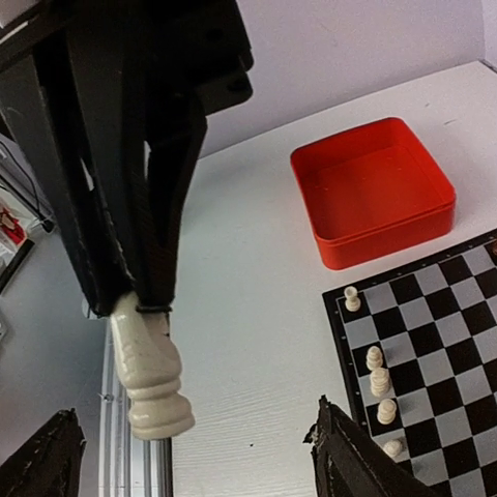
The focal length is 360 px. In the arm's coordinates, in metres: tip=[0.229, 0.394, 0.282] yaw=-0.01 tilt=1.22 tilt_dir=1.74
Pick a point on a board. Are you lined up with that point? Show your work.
Board: at (447, 323)
Going straight down, the gripper lands at: (195, 430)
Offset right in the image: about 0.160 m
Offset up in the image: about 0.113 m
Image right, in the arm's axes = (cos(yaw), sin(yaw)) = (cos(-0.01), sin(-0.01)) = (1.000, -0.010)
Image up, in the arm's axes = (-sin(yaw), cos(yaw)) = (0.010, 1.000)
Move = offset right * image right + offset up * image up = 0.160 * (1.000, -0.010) + 0.113 * (0.010, 1.000) = (0.161, 0.111) m
Goal = tip + move = (0.229, 0.394) + (0.161, 0.111) = (0.390, 0.505) m
Distance to move = sqrt(0.161^2 + 0.111^2) = 0.196 m
Lined up (within 0.02 m)? 0.196 >= 0.02, so no
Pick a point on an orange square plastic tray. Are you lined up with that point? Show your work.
Orange square plastic tray: at (378, 197)
Going straight down, the gripper lands at: (195, 430)
Offset right in the image: about 0.150 m
Offset up in the image: about 0.321 m
Image right, in the arm's axes = (cos(yaw), sin(yaw)) = (cos(-0.01), sin(-0.01)) = (1.000, -0.010)
Image up, in the arm's axes = (-sin(yaw), cos(yaw)) = (0.010, 1.000)
Move = offset right * image right + offset up * image up = 0.150 * (1.000, -0.010) + 0.321 * (0.010, 1.000) = (0.153, 0.320) m
Goal = tip + move = (0.229, 0.394) + (0.153, 0.320) = (0.382, 0.714) m
Distance to move = sqrt(0.153^2 + 0.320^2) = 0.355 m
Lined up (within 0.02 m)? 0.355 >= 0.02, so no
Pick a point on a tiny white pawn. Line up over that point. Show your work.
Tiny white pawn: at (353, 304)
Going straight down, the gripper lands at: (195, 430)
Offset right in the image: about 0.066 m
Offset up in the image: about 0.164 m
Image right, in the arm's axes = (cos(yaw), sin(yaw)) = (cos(-0.01), sin(-0.01)) = (1.000, -0.010)
Image up, in the arm's axes = (-sin(yaw), cos(yaw)) = (0.010, 1.000)
Move = offset right * image right + offset up * image up = 0.066 * (1.000, -0.010) + 0.164 * (0.010, 1.000) = (0.068, 0.163) m
Goal = tip + move = (0.229, 0.394) + (0.068, 0.163) = (0.297, 0.557) m
Distance to move = sqrt(0.068^2 + 0.163^2) = 0.177 m
Lined up before moving (within 0.02 m)? 0.177 >= 0.02, so no
